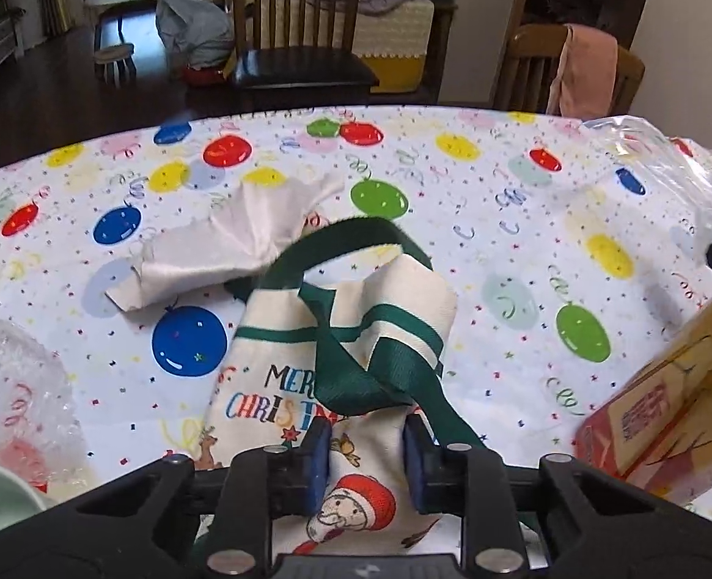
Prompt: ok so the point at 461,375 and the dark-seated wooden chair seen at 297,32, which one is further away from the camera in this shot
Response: I think the dark-seated wooden chair seen at 297,32.

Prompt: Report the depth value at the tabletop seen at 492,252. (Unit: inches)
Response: That's 12.4 inches.

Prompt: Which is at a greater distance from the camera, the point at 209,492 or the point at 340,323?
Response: The point at 340,323, I'd say.

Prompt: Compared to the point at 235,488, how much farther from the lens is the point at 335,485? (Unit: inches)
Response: 1.4 inches farther.

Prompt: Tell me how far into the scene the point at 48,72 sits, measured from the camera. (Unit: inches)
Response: Roughly 95.8 inches from the viewpoint.

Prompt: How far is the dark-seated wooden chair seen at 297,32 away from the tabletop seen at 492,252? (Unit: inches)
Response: Roughly 58.8 inches.

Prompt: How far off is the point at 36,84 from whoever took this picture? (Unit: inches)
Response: Approximately 90.2 inches.

